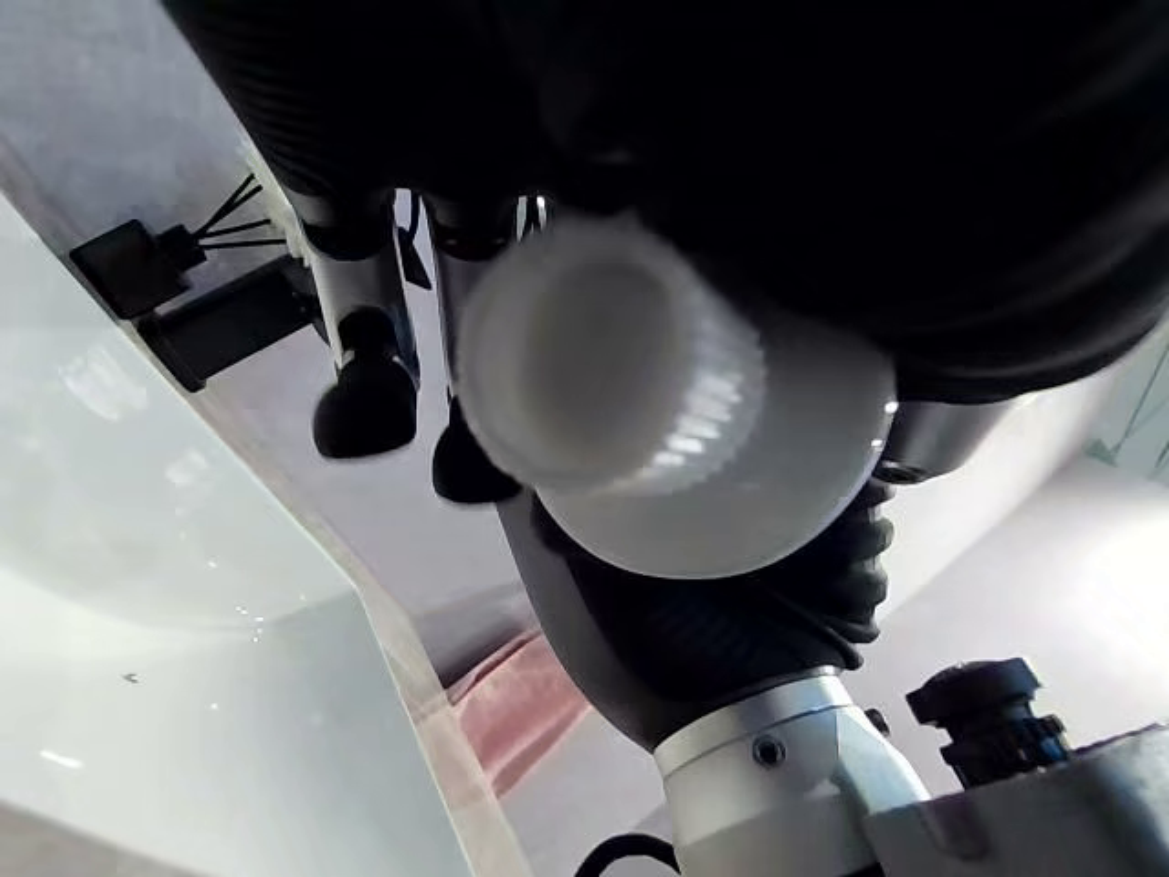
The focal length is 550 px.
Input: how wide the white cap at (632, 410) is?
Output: 40 millimetres
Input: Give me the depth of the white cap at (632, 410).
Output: 64 millimetres
